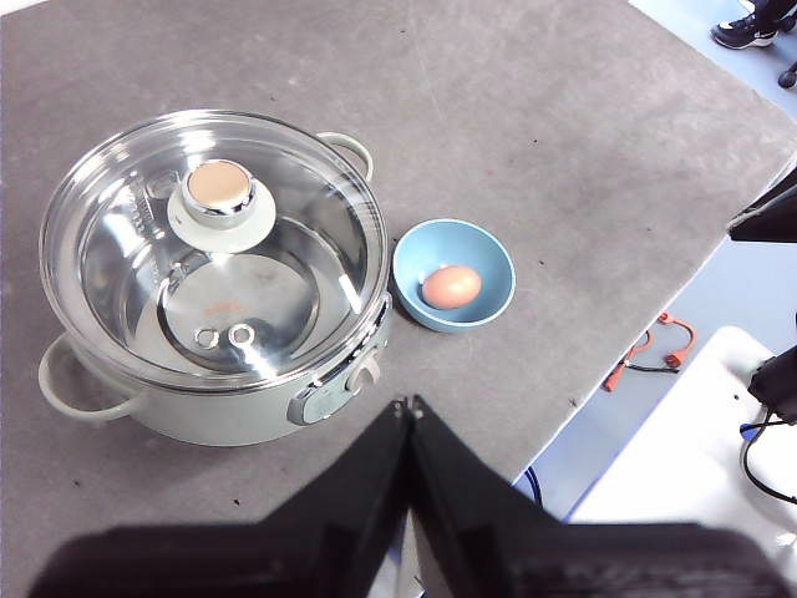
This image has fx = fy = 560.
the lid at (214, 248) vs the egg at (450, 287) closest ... The lid
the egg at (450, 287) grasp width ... 5.7 cm
